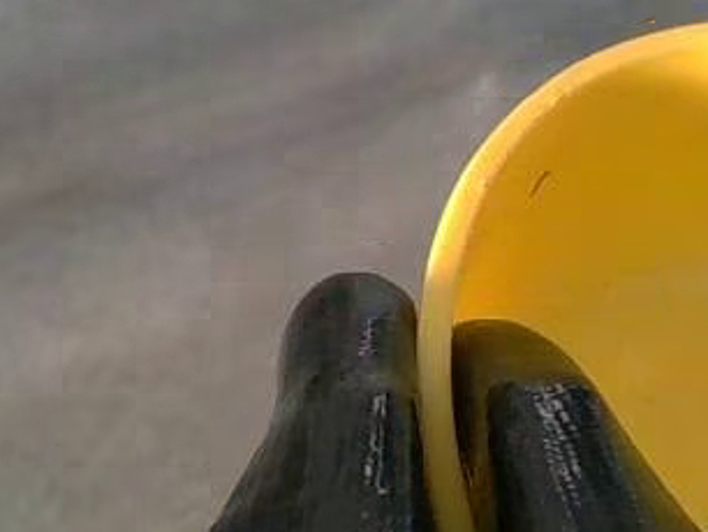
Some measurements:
### what depth is the spot at (x=174, y=278) at
Measure in centimetres. Round it. Format: JSON
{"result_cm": 19}

### What distance is the spot at (x=174, y=361) from the camera at (centimetres)? Round it. Format: JSON
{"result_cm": 17}

### i need the depth for the spot at (x=218, y=373)
Measure in centimetres. Round it. Format: JSON
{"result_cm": 17}

### Estimate the camera's range to the spot at (x=135, y=341). Measure in centimetres. Round it. Format: JSON
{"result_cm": 17}

### Ranking the spot at (x=54, y=255) and the spot at (x=116, y=408) by distance from the camera, which comes out farther? Format: JSON
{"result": "spot at (x=54, y=255)"}

### What's the camera's distance to the spot at (x=45, y=396) (centimetres)? Round it. Format: JSON
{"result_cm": 16}

